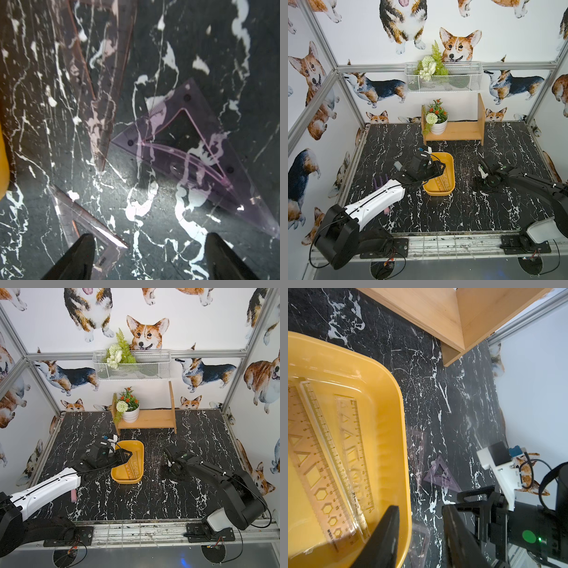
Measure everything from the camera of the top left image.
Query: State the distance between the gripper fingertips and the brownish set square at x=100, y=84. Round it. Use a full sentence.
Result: The brownish set square at x=100, y=84 sits 4 inches from the gripper's fingertips.
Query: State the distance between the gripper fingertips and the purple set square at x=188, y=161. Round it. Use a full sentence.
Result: The purple set square at x=188, y=161 sits 2 inches from the gripper's fingertips.
